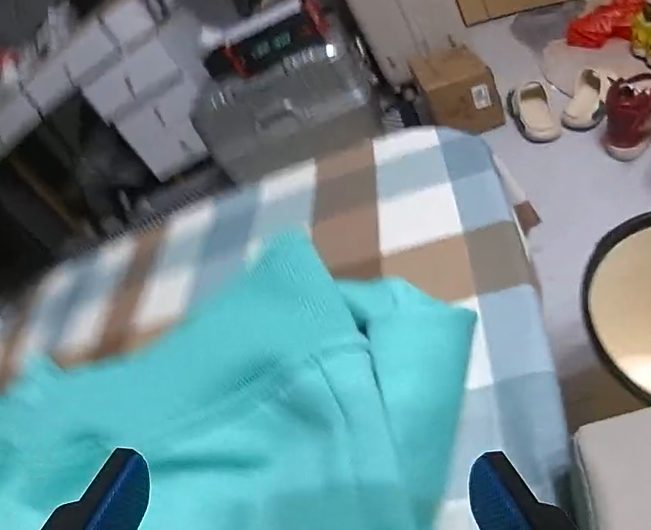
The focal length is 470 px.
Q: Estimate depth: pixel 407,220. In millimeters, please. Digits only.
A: 359
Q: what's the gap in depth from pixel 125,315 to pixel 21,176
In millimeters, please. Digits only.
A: 1101
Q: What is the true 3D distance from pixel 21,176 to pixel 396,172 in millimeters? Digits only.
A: 1698
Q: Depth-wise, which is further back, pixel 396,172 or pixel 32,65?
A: pixel 32,65
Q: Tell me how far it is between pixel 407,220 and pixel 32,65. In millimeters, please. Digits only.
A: 1462
